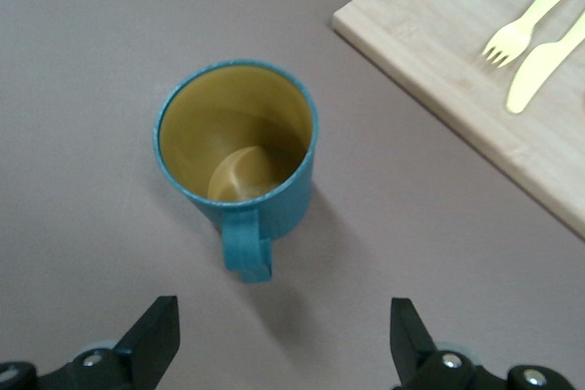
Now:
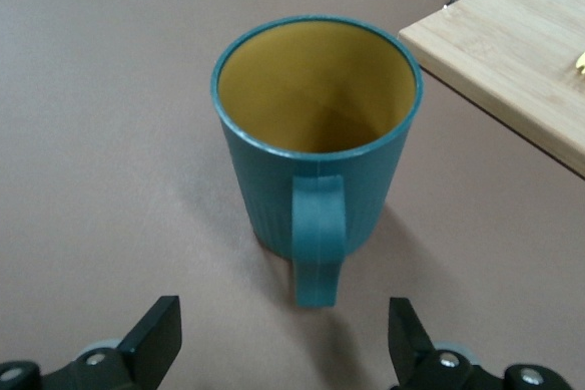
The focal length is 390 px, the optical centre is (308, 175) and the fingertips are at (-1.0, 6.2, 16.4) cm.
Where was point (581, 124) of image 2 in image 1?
[481, 108]
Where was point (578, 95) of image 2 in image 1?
[485, 78]
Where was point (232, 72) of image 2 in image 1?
[170, 120]
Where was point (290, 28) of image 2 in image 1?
[214, 73]
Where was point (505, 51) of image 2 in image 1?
[428, 32]
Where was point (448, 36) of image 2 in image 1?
[378, 17]
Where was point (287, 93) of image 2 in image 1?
[223, 111]
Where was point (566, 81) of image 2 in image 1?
[477, 63]
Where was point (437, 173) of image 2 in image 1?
[361, 156]
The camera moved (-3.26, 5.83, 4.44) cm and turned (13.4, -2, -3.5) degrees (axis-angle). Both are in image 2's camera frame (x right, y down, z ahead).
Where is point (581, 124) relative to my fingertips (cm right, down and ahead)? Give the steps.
Same point in image 1: (481, 108)
Lens distortion: small
Without the rotation = (481, 108) rotated by (-13.4, 2, 3.5) degrees = (497, 211)
Disparity in y = 211 − 124 = 87 px
Pixels from centre = 211 − 175 = 36 px
Depth = (focal length × move down − pixels from centre × move ahead) ÷ disparity = (390 × 5.83 − 36 × 4.44) ÷ 87 = (2273.7 − 159.84) ÷ 87 = 2113.86 ÷ 87 = 24.3 cm
Right of the camera ≈ 17.2 cm
Down from the camera ≈ -3.2 cm
From the fingertips = (right, down, depth) − fingertips = (17.2, -3.2, 24.3) − (-1.0, 6.2, 16.4) = (18.2, -9.4, 7.9) cm
Is that point where the fingertips would close? no
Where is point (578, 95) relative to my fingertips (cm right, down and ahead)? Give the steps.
Same point in image 1: (485, 78)
Lens distortion: small
Without the rotation = (485, 78) rotated by (-13.4, 2, 3.5) degrees = (500, 181)
Disparity in y = 181 − 95 = 86 px
Pixels from centre = 181 − 175 = 6 px
Depth = (focal length × move down − pixels from centre × move ahead) ÷ disparity = (390 × 5.83 − 6 × 4.44) ÷ 86 = (2273.7 − 26.64) ÷ 86 = 2247.06 ÷ 86 = 26.1 cm
Right of the camera ≈ 18.3 cm
Down from the camera ≈ -5.4 cm
From the fingertips = (right, down, depth) − fingertips = (18.3, -5.4, 26.1) − (-1.0, 6.2, 16.4) = (19.3, -11.6, 9.7) cm
Is that point where the fingertips would close? no
